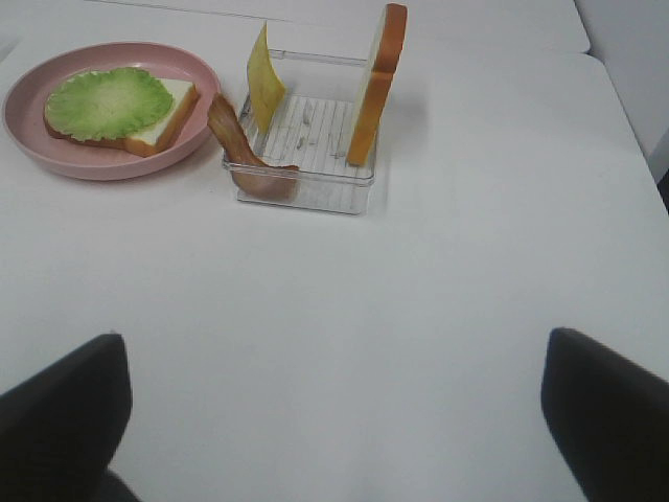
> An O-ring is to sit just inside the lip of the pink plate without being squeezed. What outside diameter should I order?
193 millimetres
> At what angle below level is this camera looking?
51 degrees
